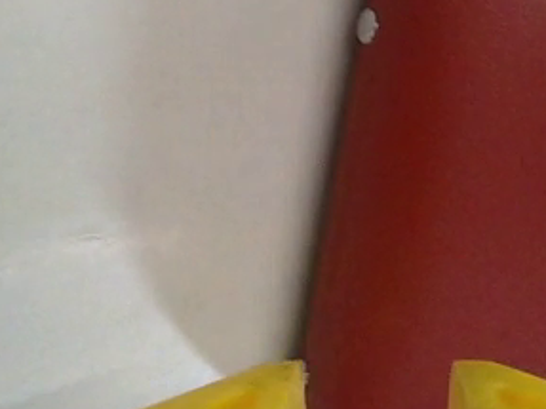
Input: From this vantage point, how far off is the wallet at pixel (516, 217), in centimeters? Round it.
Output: Roughly 14 cm from the viewpoint.
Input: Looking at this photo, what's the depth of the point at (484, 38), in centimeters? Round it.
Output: Roughly 13 cm from the viewpoint.
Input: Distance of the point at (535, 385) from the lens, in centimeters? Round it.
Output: Roughly 8 cm.
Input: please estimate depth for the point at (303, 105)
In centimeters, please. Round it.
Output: Approximately 14 cm.
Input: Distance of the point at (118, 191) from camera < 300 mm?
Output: yes
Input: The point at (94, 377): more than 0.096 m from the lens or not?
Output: yes
